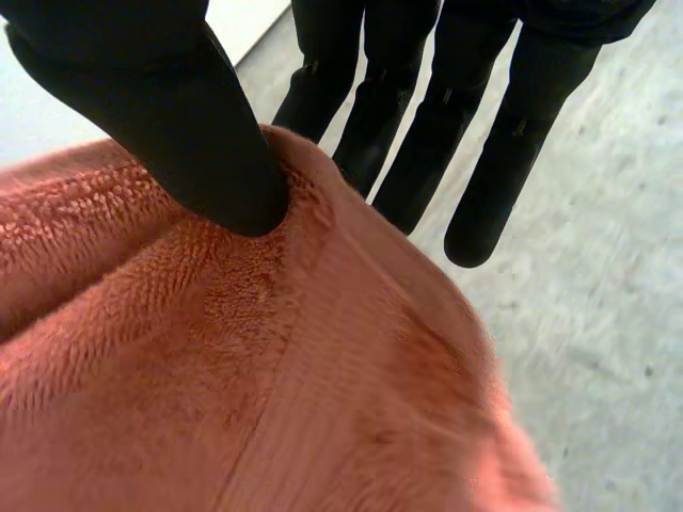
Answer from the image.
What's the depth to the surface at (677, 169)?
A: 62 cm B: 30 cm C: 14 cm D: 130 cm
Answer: A
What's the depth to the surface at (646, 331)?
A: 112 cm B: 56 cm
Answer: B
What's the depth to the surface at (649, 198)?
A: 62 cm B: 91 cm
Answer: A
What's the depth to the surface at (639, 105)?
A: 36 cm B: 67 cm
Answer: B
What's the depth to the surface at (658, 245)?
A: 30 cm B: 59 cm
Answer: B
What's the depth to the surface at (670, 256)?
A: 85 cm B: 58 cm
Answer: B
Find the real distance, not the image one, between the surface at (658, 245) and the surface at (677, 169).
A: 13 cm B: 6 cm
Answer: A
